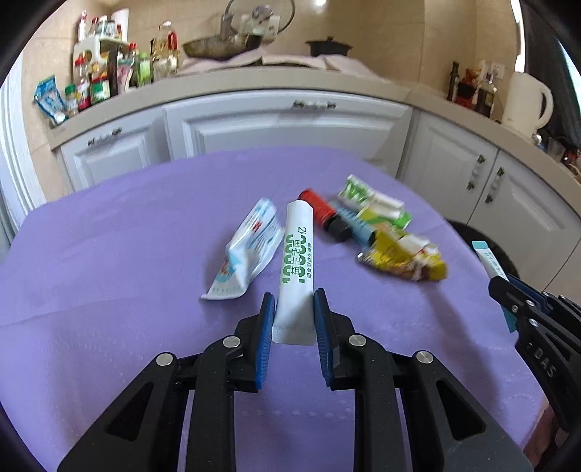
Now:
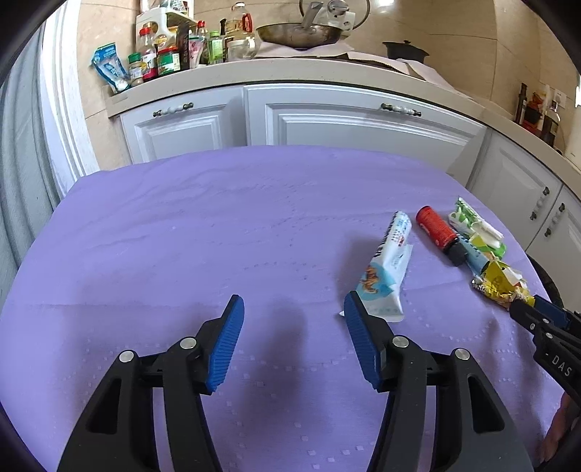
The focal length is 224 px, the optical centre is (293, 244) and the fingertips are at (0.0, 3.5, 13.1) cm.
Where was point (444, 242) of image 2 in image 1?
[322, 221]
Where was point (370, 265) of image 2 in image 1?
[226, 251]
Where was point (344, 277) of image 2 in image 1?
[212, 265]
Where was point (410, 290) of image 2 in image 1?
[277, 270]
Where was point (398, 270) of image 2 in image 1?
[263, 252]
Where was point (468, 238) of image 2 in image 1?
[357, 213]
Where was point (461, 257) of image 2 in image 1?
[342, 232]
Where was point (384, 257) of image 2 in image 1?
[233, 241]
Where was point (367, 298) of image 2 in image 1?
[223, 280]
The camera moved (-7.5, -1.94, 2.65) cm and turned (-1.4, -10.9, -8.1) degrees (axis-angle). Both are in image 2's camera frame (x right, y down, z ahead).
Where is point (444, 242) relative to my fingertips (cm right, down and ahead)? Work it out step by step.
Match in image 1: (322, 221)
Lens distortion: too large to triangulate
Depth ≈ 18.2 cm
Right of the camera ≈ 14.8 cm
Down from the camera ≈ -0.1 cm
Offset = (right, down, depth) - fingertips = (14.8, -0.1, 18.2) - (0.0, 3.5, 13.1) = (14.8, -3.6, 5.1) cm
Between the fingers? no
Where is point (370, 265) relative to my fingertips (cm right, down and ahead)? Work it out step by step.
Match in image 1: (226, 251)
Lens distortion: small
Corrected for the turn = (226, 251) rotated by (1.4, 10.9, 8.1) degrees = (270, 239)
Disparity in x = 270 - 370 = -100 px
Pixels from centre = 270 - 293 = -23 px
Depth = (focal length × move right - pixels from centre × move ahead) / disparity = (224 × (-7.5) - (-23) × 2.65) / (-100) = (-1680 - (-60.95)) / (-100) = -1619.05 / (-100) = 16.2 cm
Right of the camera ≈ 5.8 cm
Down from the camera ≈ 1.6 cm
Offset = (right, down, depth) - fingertips = (5.8, 1.6, 16.2) - (0.0, 3.5, 13.1) = (5.8, -1.9, 3.1) cm
Between the fingers? no
